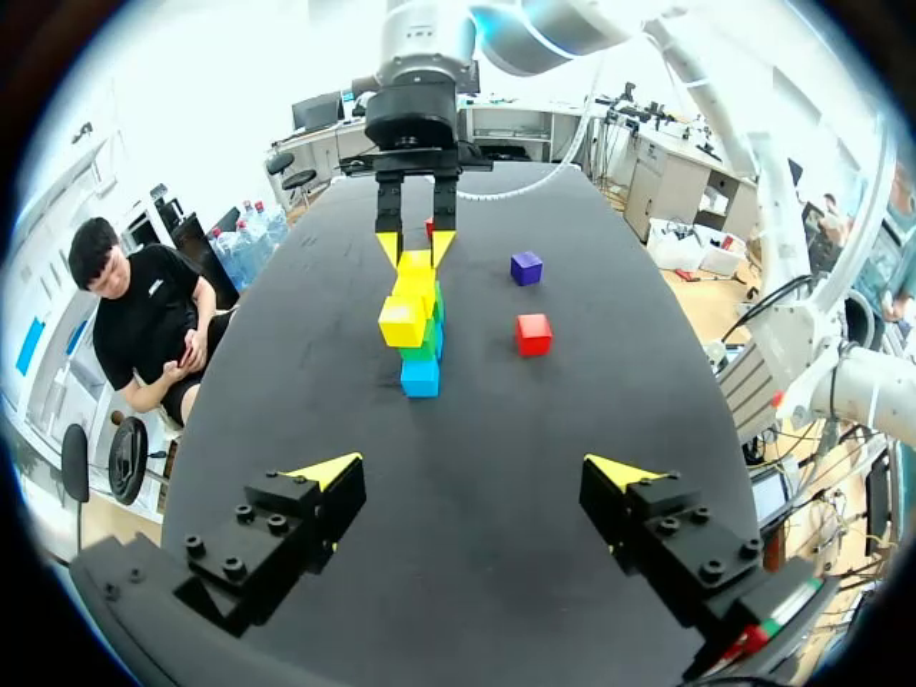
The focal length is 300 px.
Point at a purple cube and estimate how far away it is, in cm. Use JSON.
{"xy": [525, 264], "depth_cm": 36.0}
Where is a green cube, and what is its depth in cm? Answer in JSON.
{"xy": [421, 354], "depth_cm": 26.5}
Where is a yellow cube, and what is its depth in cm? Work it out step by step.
Position in the image: (402, 321)
Endpoints: (402, 295), (402, 347)
Span in pixels = 347 − 295 = 52 px
Actual span ≈ 4.3 cm
Depth = focal length × actual span / span in pixels = 300 × 4.3 / 52 = 24.8 cm
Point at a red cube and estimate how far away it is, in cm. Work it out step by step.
Position in the image: (533, 328)
Endpoints: (533, 314), (533, 355)
Span in pixels = 355 − 314 = 41 px
Actual span ≈ 4.3 cm
Depth = focal length × actual span / span in pixels = 300 × 4.3 / 41 = 31.5 cm
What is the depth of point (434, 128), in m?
0.177
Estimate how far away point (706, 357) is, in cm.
29.9
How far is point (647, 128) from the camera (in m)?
1.420
